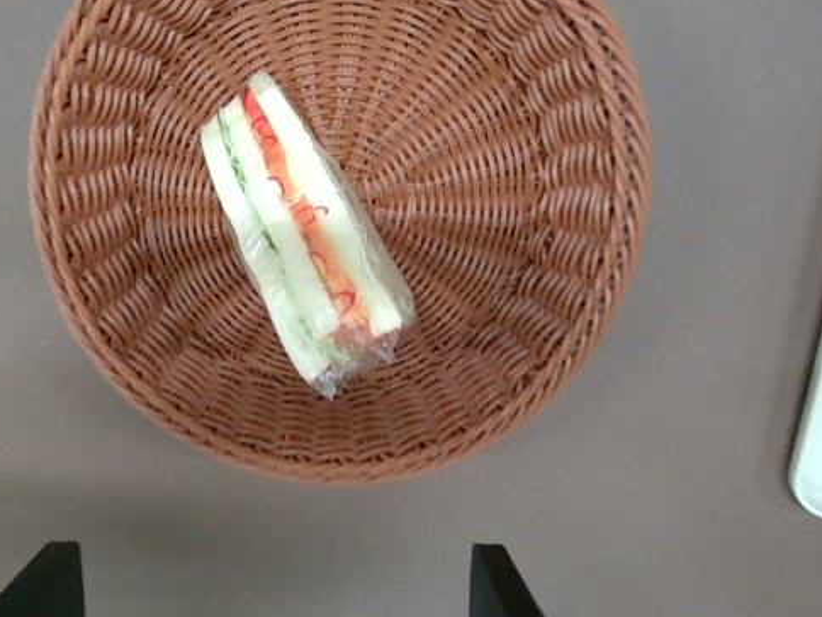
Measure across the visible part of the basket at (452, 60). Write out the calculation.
True span ~ 29.0 cm
Edge pixels: (33, 203), (646, 203)
Apparent span = 646 - 33 = 613 px
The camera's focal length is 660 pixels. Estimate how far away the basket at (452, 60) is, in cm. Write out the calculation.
Distance = focal length * true span / apparent span = 660 * 29.0 / 613 = 31.2 cm
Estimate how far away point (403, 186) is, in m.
0.348
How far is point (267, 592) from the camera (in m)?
0.456
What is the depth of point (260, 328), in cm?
37.7
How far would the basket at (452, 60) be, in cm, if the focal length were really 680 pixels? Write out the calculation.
Distance = focal length * true span / apparent span = 680 * 29.0 / 613 = 32.2 cm
